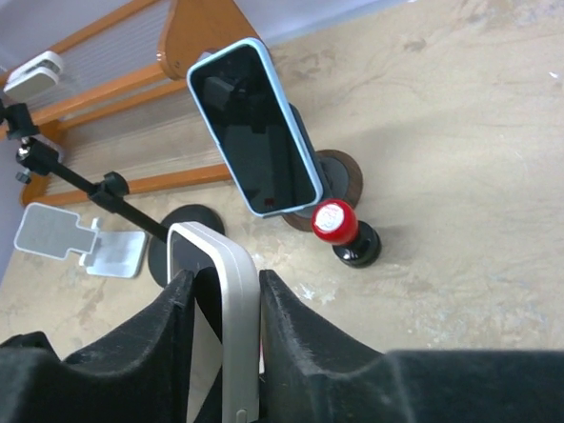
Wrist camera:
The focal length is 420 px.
If a card slides sideways across the lens and the red knob at <335, 224> is still visible after the phone at <234, 85> is hidden, which side did the card come from, right or left? left
As seen from the camera, a string stretched from the red knob at <335, 224> to the gripper would run in which direction, right or left? left
If objects in the photo were listed from top to bottom, which of the phone at <234, 85> or the red knob at <335, 224> would come earlier? the phone
